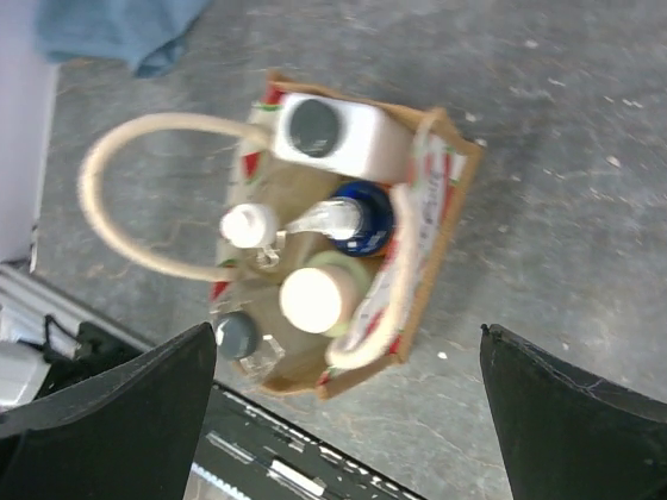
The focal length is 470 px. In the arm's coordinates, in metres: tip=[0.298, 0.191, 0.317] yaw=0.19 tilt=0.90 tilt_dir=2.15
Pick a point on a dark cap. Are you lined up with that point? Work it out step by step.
Dark cap: at (316, 122)
Spot straight below the gripper: (491, 281)
Offset right in the picture ≈ -0.081 m
Offset up in the picture ≈ 0.108 m
Picture right, in the arm's axes = (cos(yaw), sin(yaw)) = (cos(0.19), sin(0.19)) = (0.982, 0.189)
Picture up, in the arm's axes = (-sin(yaw), cos(yaw)) = (-0.189, 0.982)
Move = offset right × picture right + offset up × picture up = -0.081 × (0.982, 0.189) + 0.108 × (-0.189, 0.982) = (-0.100, 0.091) m
Target = tip + move = (0.298, 0.191) + (-0.100, 0.091) = (0.198, 0.282) m
Length of the move = √((-0.100)² + 0.091²) = 0.135 m
Lined up (within 0.02 m)? 0.135 ≥ 0.02, so no
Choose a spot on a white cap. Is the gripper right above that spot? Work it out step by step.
White cap: at (249, 225)
Spot straight below the gripper: (491, 281)
Offset right in the picture ≈ -0.132 m
Offset up in the picture ≈ 0.045 m
Picture right, in the arm's axes = (cos(yaw), sin(yaw)) = (cos(0.19), sin(0.19)) = (0.982, 0.189)
Picture up, in the arm's axes = (-sin(yaw), cos(yaw)) = (-0.189, 0.982)
Move = offset right × picture right + offset up × picture up = -0.132 × (0.982, 0.189) + 0.045 × (-0.189, 0.982) = (-0.138, 0.019) m
Target = tip + move = (0.298, 0.191) + (-0.138, 0.019) = (0.160, 0.210) m
Length of the move = √((-0.138)² + 0.019²) = 0.139 m
Lined up (within 0.02 m)? 0.139 ≥ 0.02, so no
